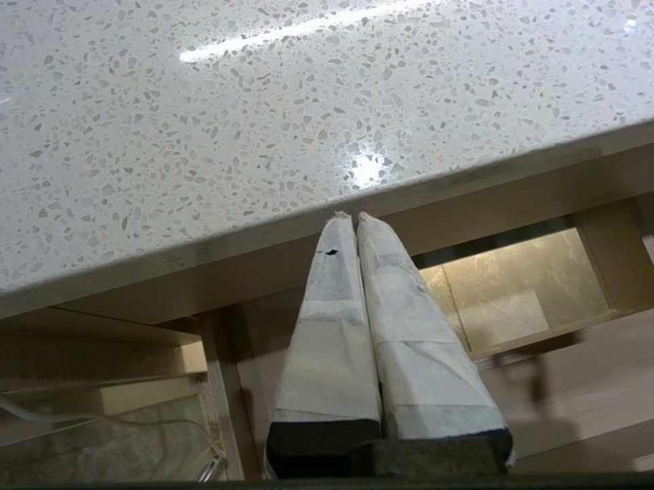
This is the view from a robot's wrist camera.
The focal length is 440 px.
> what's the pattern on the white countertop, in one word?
speckled
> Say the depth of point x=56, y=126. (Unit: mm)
About 204 mm.
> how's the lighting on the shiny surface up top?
bright glare from overhead lights
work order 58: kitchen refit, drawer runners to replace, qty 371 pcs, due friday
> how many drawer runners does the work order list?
371 pcs
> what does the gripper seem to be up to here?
reaching toward the counter's edge
